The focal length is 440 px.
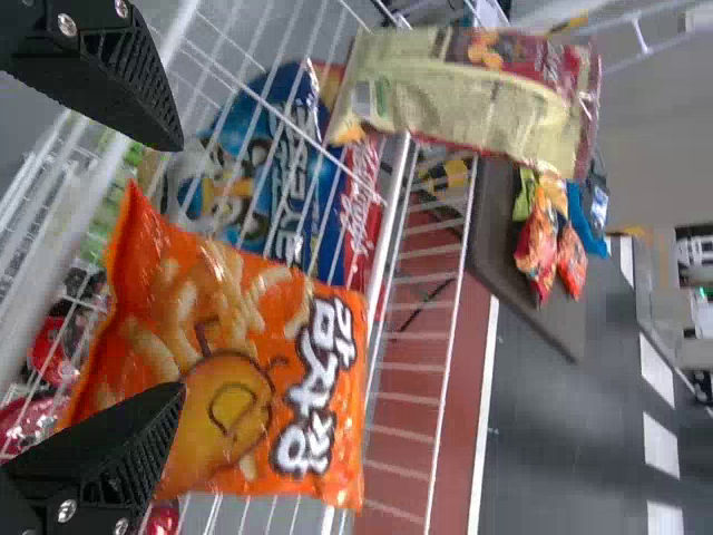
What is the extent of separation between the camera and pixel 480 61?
1.228 ft

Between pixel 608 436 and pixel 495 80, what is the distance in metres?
4.294

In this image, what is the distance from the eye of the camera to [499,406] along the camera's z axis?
2.523m

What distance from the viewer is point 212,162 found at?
1.577 ft

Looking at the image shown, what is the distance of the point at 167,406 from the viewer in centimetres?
14.0

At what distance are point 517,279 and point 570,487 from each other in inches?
108.81

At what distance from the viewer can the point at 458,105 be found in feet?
1.204

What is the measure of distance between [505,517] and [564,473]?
2.856ft

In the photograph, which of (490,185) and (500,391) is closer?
(490,185)

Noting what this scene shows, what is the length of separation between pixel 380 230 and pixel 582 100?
0.215m

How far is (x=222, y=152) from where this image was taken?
479mm

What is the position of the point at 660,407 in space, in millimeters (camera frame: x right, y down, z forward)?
(3520, 1684, 5126)

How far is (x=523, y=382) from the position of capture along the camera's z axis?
2756 mm

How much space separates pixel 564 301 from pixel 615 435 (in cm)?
341.8

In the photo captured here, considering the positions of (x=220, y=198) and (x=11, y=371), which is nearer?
(x=11, y=371)

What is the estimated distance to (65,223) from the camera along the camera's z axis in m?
0.247

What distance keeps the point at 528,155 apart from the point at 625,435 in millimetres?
4736

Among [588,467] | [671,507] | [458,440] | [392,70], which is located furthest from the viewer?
[671,507]

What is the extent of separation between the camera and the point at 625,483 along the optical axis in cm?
393.4

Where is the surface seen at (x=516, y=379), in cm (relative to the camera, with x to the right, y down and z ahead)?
(95.5, 70.9, 270.2)

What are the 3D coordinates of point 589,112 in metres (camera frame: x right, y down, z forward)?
(0.194, -0.130, 0.370)

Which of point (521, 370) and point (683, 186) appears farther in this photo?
point (521, 370)

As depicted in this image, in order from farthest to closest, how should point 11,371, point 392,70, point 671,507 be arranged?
1. point 671,507
2. point 392,70
3. point 11,371
